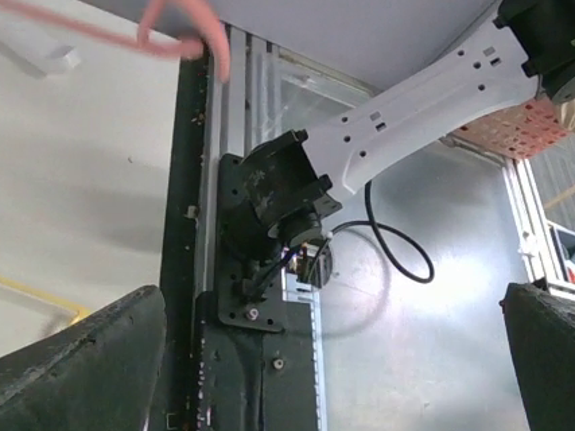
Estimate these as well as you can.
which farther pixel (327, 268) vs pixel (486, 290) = pixel (486, 290)
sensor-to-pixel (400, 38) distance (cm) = 78.6
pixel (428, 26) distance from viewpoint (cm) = 77.2
